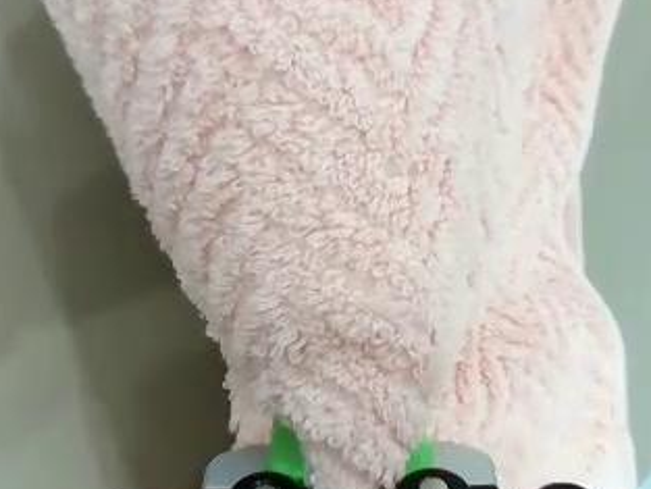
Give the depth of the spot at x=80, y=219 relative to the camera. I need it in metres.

Approx. 0.178 metres

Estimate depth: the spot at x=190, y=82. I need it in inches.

Approx. 4.2 inches

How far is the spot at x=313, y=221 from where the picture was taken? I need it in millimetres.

Approx. 114 millimetres

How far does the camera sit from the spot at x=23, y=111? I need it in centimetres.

Approx. 16.4 centimetres

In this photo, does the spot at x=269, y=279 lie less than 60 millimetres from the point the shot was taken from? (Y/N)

N

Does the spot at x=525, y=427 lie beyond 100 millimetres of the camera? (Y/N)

Y

